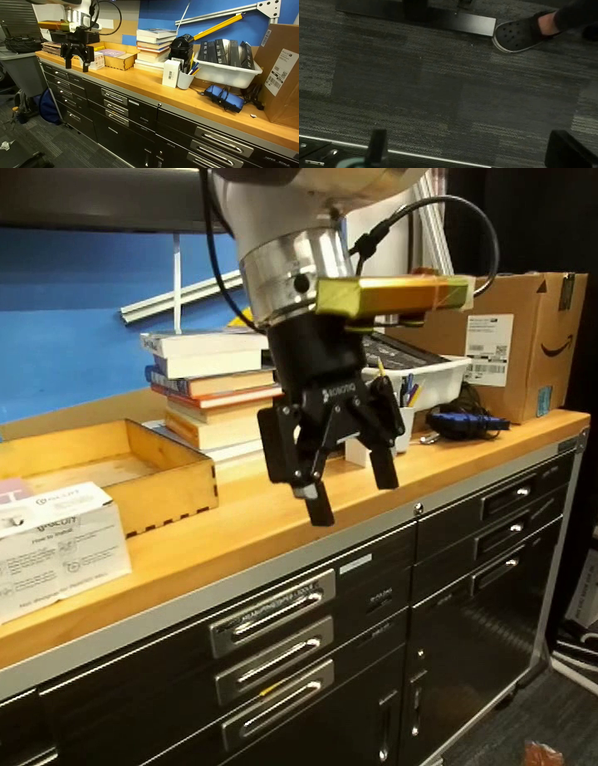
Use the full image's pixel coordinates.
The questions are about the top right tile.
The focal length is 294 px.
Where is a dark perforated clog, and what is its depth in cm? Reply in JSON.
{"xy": [515, 34], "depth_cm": 124.1}
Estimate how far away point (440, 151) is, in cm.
136.0
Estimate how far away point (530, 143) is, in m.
1.347
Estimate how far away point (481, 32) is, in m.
1.290
